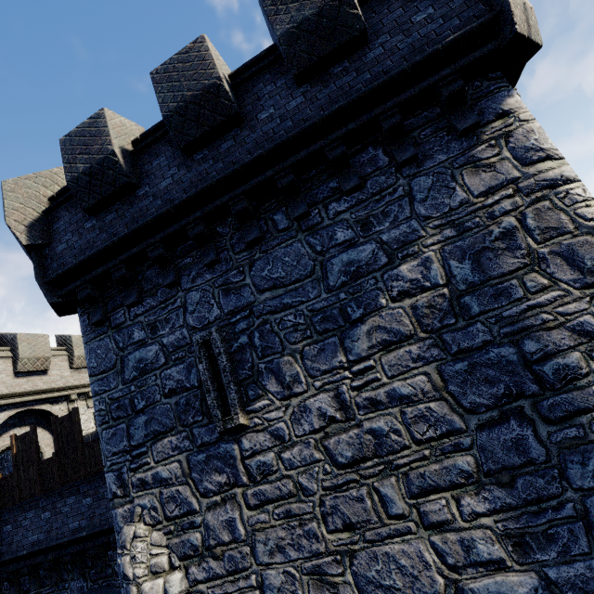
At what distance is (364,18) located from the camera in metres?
5.20

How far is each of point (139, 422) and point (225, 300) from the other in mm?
3010

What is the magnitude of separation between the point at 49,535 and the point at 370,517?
11404mm

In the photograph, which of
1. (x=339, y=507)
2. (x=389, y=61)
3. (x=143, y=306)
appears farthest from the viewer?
(x=143, y=306)

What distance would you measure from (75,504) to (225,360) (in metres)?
8.94

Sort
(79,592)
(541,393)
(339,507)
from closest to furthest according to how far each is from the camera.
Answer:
(541,393)
(339,507)
(79,592)

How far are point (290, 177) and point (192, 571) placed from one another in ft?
23.2

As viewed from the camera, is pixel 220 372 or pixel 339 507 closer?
pixel 339 507

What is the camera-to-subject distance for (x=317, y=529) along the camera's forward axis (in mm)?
4617

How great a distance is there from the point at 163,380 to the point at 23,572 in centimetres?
1069

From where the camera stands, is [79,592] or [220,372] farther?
[79,592]

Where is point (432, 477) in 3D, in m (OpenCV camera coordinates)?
(1.95, 2.59, 4.26)

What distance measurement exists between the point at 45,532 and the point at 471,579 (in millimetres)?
12640

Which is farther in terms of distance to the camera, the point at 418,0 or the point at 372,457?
the point at 418,0

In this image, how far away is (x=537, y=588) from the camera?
3.73m

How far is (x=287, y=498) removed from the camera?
4.83 metres

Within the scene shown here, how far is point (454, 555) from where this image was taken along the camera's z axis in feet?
13.3

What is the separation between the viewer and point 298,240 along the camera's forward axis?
18.0 feet

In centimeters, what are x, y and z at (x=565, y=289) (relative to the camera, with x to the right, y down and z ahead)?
(372, -11, 412)

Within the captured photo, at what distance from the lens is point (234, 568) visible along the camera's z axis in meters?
4.92

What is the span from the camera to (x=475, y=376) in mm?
4285

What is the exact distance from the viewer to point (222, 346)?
217 inches

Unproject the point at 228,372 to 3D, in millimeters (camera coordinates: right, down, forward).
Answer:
(-1235, 1369, 5375)
